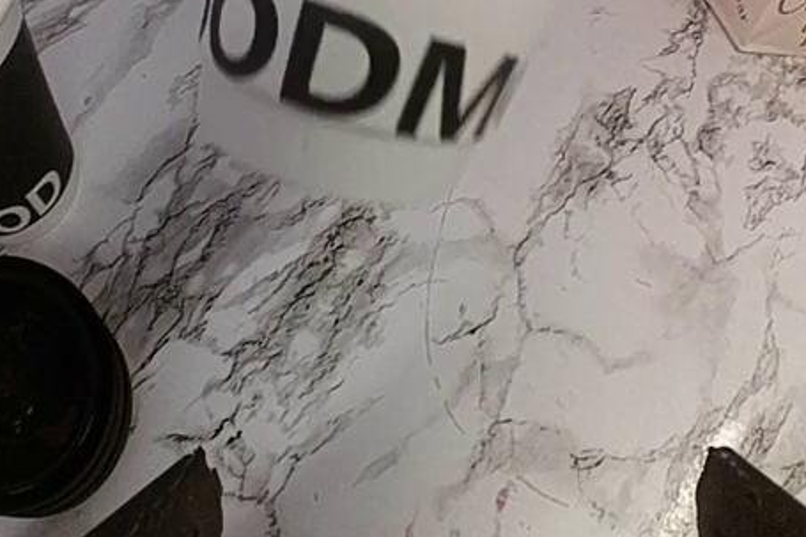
**Question:** From the camera's view, can you rule out the marble being to the right of the black lid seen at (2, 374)?
**Answer:** no

**Question:** If some code reports x(the marble) < x(the black lid) for this photo, which way across the image, right or left, does its x-axis run?
**Answer:** left

